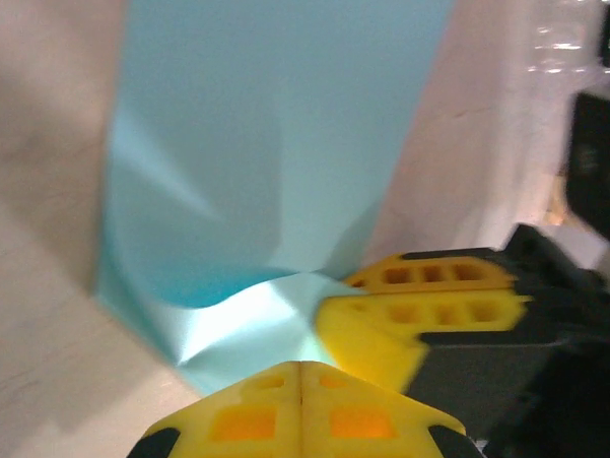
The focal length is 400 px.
need distance the spot at pixel [273, 265] to the spot at pixel [342, 43]
Give it in inches. Just the number.
2.6
Is the spot at pixel [415, 341] more than 3.5 inches from where the picture was taken? (Y/N)
Y
quick check: the spot at pixel [445, 300] or the spot at pixel [279, 78] closer to cam?
spot at pixel [279, 78]
How far back from the lens is the spot at pixel [342, 43] (inches)? Just the number.
4.4
For the spot at pixel [135, 135] and the spot at pixel [273, 265], which is farther from the camera?
spot at pixel [273, 265]
